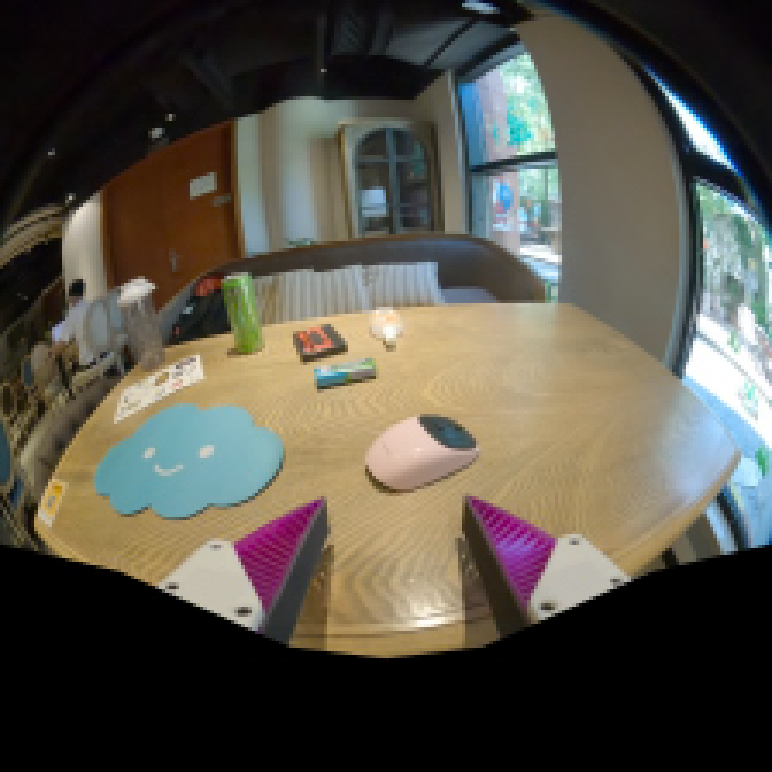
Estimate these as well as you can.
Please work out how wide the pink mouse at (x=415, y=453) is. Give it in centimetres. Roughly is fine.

~6 centimetres

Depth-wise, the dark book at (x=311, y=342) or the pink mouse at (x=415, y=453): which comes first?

the pink mouse

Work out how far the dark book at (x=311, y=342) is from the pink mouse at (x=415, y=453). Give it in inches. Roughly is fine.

~13 inches

